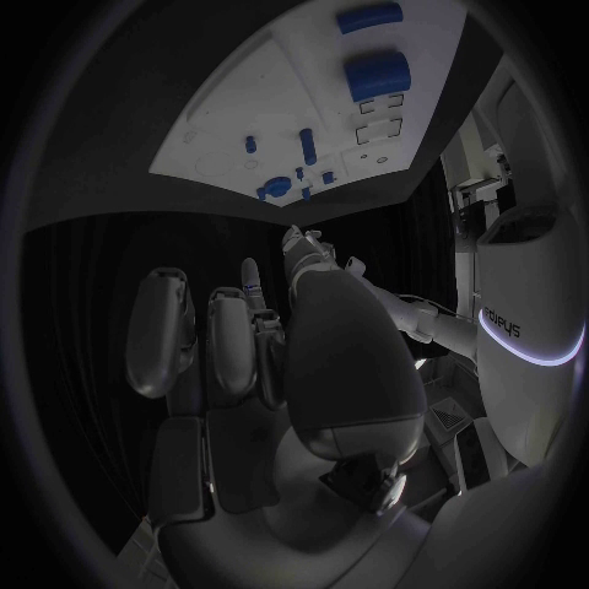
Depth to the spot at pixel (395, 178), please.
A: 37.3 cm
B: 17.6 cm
A: 37.3 cm
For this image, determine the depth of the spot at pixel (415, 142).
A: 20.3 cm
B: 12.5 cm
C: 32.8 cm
A: 20.3 cm
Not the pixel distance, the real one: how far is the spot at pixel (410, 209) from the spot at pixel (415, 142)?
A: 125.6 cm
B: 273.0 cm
A: 125.6 cm
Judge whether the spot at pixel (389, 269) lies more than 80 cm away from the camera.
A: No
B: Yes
B: Yes
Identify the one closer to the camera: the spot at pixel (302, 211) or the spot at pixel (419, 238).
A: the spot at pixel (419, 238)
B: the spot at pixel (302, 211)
B: the spot at pixel (302, 211)
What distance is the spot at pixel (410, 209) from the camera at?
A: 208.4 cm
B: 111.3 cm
B: 111.3 cm
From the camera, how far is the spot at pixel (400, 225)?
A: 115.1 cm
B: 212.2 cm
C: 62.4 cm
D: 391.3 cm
A: 115.1 cm
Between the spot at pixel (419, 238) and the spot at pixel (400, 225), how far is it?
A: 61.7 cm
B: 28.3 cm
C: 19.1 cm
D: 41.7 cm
C: 19.1 cm
